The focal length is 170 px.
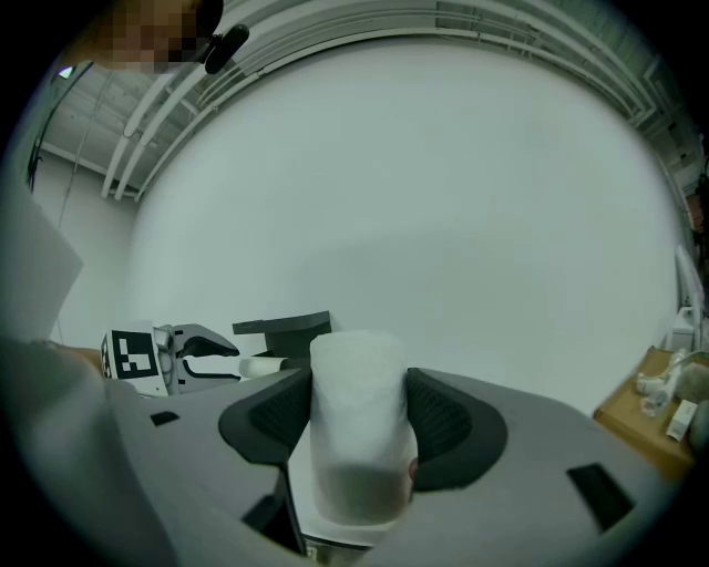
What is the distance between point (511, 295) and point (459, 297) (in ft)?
0.369

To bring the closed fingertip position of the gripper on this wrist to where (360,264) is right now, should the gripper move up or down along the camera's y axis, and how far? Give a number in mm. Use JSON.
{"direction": "up", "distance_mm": 91}

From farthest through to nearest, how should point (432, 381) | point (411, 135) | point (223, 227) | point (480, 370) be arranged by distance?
point (223, 227)
point (411, 135)
point (480, 370)
point (432, 381)

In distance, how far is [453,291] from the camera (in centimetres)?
27.8

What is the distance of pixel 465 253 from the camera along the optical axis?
0.278 meters

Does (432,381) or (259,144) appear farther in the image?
(259,144)

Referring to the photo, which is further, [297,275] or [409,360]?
[297,275]

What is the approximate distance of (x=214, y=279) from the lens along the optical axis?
0.407 metres

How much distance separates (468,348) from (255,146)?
85.1 centimetres

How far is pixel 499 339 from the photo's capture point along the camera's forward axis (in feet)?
0.820

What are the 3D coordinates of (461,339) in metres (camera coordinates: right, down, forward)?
(0.191, 0.101, 0.267)

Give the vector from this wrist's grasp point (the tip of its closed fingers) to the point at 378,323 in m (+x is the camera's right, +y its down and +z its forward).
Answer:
(0.047, 0.021, 0.195)

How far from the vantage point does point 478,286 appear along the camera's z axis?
0.268 m

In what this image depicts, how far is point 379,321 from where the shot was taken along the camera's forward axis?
301 millimetres

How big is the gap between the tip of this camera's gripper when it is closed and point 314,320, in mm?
179

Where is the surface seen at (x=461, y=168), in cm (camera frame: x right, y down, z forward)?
(23.2, -25.5, 29.0)

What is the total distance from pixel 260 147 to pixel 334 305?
593 millimetres

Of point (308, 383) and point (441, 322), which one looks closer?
point (308, 383)

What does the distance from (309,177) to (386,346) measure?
424 millimetres

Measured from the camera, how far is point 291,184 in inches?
14.73

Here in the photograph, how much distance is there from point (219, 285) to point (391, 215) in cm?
48.7

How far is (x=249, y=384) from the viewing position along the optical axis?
0.227ft

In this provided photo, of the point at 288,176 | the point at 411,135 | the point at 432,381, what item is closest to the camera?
the point at 432,381

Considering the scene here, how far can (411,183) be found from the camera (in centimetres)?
31.0

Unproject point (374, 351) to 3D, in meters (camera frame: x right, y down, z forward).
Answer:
(0.011, 0.040, 0.095)

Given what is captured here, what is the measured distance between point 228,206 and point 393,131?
1.734 feet

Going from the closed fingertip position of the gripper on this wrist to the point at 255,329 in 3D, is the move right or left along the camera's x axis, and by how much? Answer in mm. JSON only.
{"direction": "left", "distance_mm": 168}
